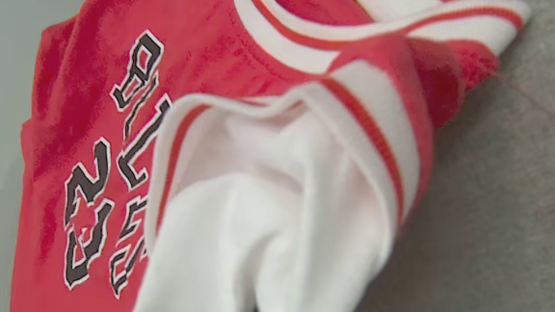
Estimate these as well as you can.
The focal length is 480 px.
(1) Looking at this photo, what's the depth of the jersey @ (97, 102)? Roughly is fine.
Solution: 0.35 metres.
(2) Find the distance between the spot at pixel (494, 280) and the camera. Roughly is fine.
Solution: 0.12 metres.
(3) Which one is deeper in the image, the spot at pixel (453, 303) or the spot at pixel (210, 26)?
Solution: The spot at pixel (210, 26).
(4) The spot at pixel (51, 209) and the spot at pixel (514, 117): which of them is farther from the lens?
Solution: The spot at pixel (51, 209).
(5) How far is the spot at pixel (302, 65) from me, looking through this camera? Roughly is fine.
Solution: 0.18 metres.
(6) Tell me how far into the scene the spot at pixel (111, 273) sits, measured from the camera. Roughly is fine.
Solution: 0.27 metres.
